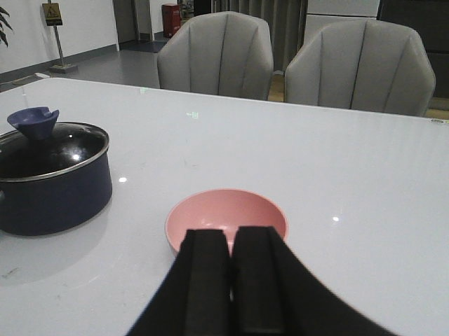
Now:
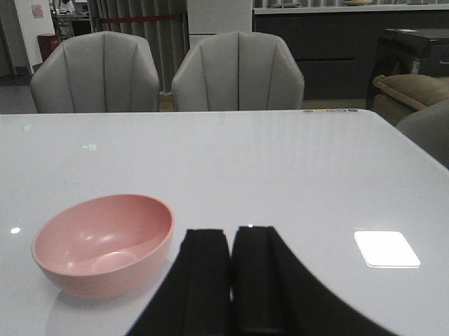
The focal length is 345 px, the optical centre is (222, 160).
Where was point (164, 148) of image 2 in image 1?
[274, 142]
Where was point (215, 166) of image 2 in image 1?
[324, 171]
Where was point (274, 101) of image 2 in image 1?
[395, 100]
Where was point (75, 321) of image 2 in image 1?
hidden
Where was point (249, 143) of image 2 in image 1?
[364, 150]
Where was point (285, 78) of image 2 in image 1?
[413, 77]
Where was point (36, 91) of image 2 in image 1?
[161, 64]
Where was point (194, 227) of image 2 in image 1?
[300, 232]
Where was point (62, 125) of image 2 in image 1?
[183, 104]
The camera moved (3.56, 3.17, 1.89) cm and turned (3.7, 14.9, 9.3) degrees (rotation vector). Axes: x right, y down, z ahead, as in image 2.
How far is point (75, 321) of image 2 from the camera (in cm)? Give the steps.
Match in image 1: hidden, so can't triangulate
Depth ≈ 31.8 cm
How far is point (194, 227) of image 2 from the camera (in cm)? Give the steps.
Match in image 1: (300, 232)
Lens distortion: small
With the camera's turn undone = (300, 232) rotated by (-3.7, -14.9, -9.3) degrees = (222, 247)
Disparity in x = 222 − 194 = 28 px
Pixels from centre = 222 − 222 = 0 px
Depth = (focal length × move right − pixels from centre × move ahead) ÷ disparity = (345 × 3.56 − 0 × 1.89) ÷ 28 = (1228.2 − 0) ÷ 28 = 1228.2 ÷ 28 = 43.9 cm
